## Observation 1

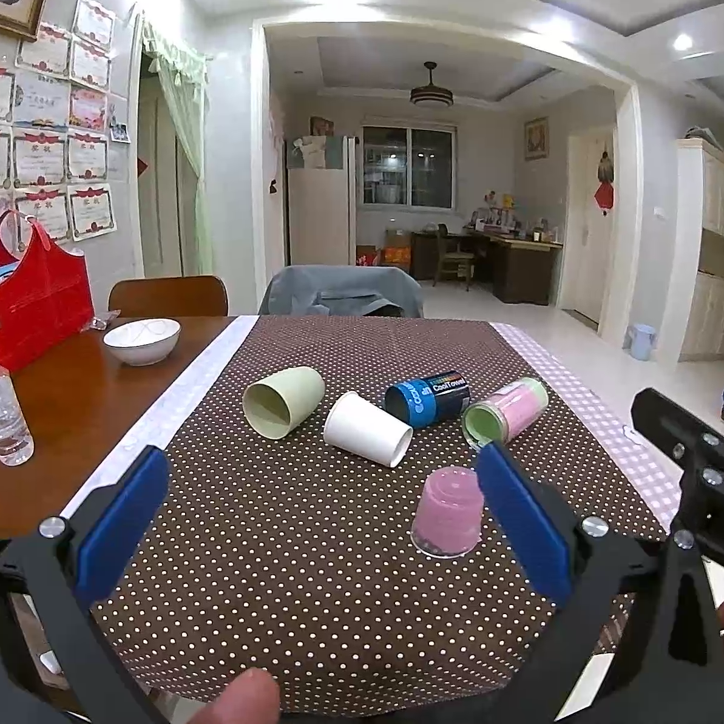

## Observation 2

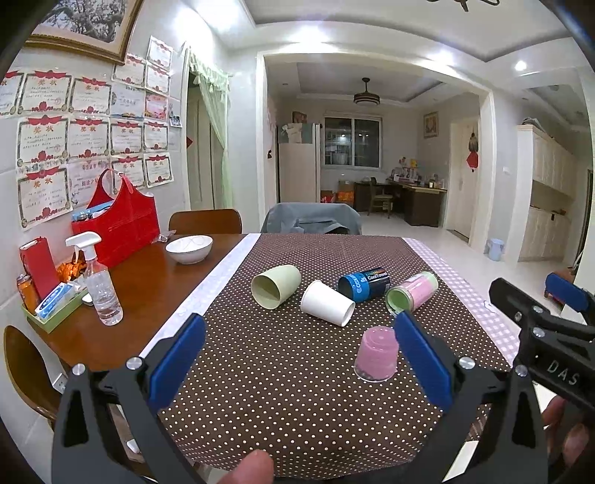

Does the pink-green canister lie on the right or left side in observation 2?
right
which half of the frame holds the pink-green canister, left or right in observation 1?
right
